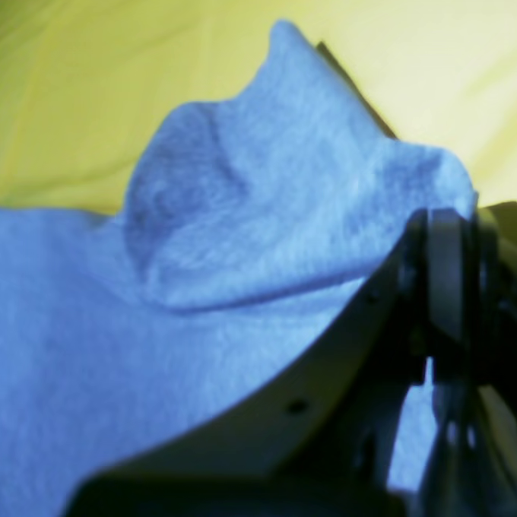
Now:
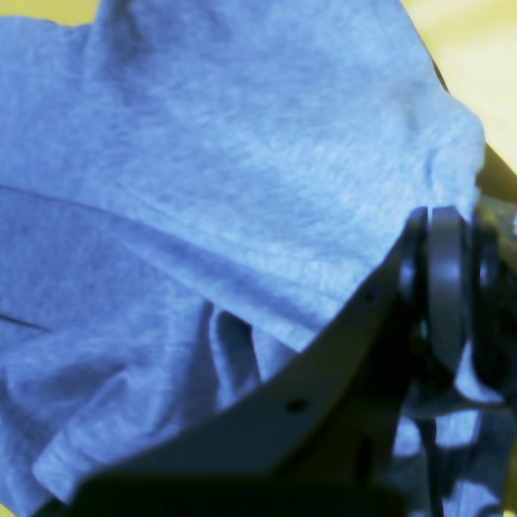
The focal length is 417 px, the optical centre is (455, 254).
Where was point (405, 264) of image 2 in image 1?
on the gripper
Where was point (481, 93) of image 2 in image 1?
hidden
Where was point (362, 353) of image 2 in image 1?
on the gripper
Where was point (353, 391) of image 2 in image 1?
on the gripper
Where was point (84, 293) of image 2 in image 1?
out of view
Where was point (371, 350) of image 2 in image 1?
on the gripper
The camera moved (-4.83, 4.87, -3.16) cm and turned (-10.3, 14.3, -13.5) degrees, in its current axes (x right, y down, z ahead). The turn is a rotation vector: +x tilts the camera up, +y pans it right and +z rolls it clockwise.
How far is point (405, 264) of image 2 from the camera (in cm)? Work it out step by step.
In image 1: it moves with the camera, so can't triangulate
Depth by eye ≈ 9.7 cm
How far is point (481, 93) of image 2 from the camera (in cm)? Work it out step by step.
In image 1: hidden, so can't triangulate
Depth by eye ≈ 19.5 cm
